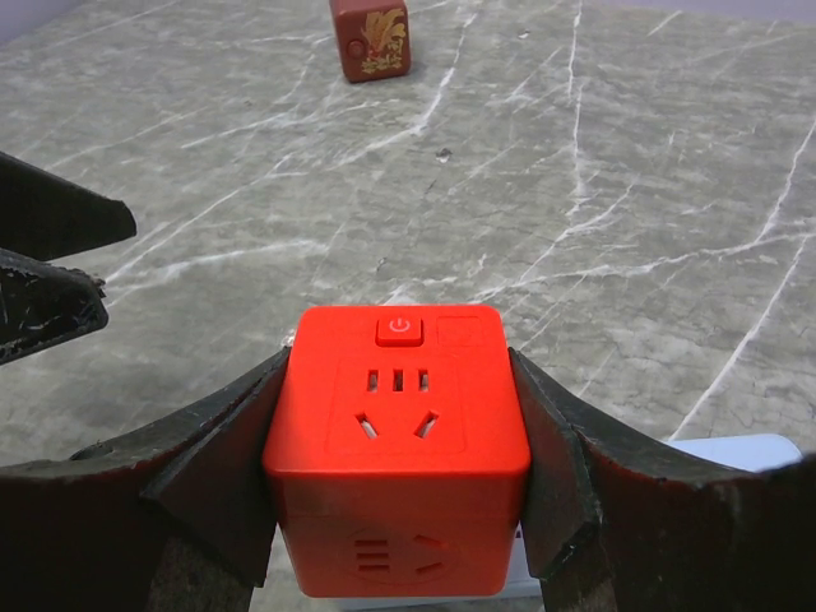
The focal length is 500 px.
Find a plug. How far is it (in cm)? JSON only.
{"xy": [398, 451], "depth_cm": 10.9}
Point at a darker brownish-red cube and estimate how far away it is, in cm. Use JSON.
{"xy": [370, 26], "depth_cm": 38.1}
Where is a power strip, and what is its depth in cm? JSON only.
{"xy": [752, 453], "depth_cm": 19.7}
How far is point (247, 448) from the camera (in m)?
0.108
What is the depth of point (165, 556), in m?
0.075
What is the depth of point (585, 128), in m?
0.356
